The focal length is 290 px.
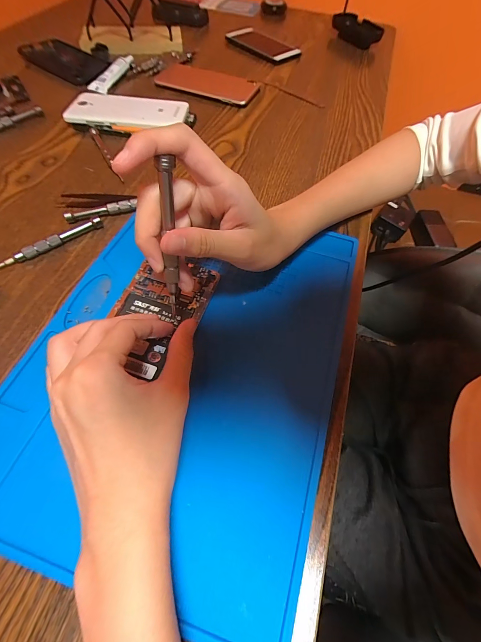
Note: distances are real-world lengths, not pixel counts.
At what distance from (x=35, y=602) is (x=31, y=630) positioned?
0.44 inches

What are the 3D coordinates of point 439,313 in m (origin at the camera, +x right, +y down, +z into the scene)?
(0.364, -0.013, 0.538)

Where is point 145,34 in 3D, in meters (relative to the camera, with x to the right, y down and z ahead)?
(-0.166, -0.501, 0.516)

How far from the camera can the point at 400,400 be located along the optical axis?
14.89 inches

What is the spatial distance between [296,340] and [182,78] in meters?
0.466

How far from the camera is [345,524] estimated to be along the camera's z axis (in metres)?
0.348

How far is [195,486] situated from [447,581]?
304 mm

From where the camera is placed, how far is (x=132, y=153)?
0.472ft

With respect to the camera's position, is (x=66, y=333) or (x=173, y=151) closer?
(x=173, y=151)

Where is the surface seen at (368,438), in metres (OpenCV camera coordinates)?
(0.172, 0.158, 0.395)

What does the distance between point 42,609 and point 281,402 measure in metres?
0.176

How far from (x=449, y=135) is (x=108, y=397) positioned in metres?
0.379

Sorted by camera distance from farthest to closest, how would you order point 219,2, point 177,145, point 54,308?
point 219,2 > point 54,308 > point 177,145

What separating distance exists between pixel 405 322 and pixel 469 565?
14.90 inches

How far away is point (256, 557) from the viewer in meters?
0.173

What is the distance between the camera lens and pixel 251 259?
0.673 ft

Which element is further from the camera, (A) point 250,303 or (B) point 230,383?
(A) point 250,303

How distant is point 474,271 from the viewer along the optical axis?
0.499 metres

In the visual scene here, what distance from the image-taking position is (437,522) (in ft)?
1.006

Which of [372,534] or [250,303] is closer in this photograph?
[250,303]

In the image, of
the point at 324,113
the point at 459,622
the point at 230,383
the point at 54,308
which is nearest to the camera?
the point at 230,383

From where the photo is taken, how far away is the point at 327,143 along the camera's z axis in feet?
1.299

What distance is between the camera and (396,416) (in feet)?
1.227
